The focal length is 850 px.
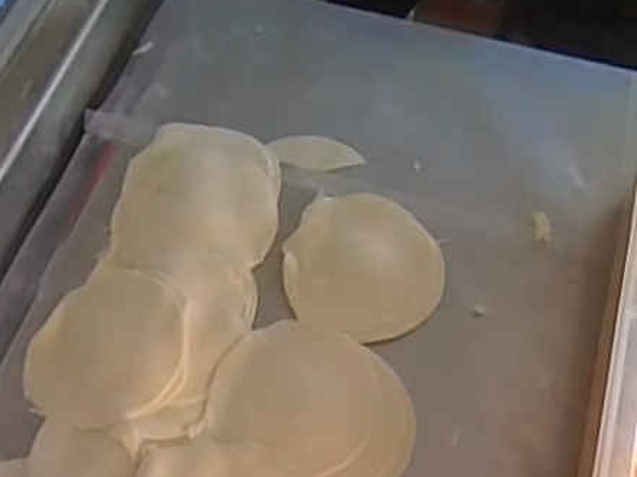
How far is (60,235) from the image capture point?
0.51m

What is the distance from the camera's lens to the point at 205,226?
49.4 cm

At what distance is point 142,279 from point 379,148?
0.568 feet

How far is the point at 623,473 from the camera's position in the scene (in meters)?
0.31

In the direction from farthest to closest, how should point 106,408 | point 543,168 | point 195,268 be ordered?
point 543,168
point 195,268
point 106,408

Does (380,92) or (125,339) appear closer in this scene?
(125,339)

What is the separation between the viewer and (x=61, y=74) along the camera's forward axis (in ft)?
1.75

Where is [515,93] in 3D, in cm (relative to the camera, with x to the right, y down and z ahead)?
(13.2, -9.7, 56.9)

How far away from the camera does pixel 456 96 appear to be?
1.855 ft

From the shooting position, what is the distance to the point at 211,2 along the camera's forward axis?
0.61 m

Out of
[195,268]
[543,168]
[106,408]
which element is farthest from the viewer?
[543,168]

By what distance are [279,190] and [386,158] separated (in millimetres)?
72

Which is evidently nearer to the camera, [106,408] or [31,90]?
[106,408]

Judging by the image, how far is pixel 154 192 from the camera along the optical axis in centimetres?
50.2

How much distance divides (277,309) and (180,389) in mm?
71

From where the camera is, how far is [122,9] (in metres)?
0.59

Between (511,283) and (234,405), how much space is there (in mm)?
173

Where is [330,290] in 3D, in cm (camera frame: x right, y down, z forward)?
(0.7, 2.9, 48.1)

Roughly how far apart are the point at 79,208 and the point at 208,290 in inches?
4.30

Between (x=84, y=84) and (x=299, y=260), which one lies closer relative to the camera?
(x=299, y=260)

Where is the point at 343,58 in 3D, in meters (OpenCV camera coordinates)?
(0.017, -0.124, 0.587)

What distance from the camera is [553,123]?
1.822 feet
